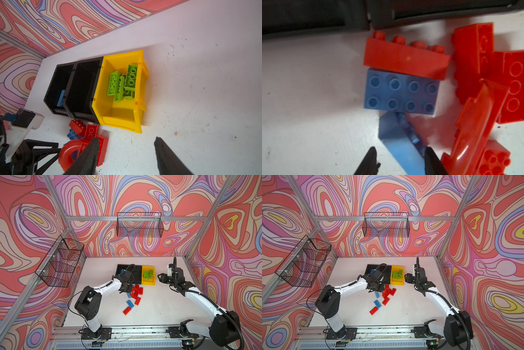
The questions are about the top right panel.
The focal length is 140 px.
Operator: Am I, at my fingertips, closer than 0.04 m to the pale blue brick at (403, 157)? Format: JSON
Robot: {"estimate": true}
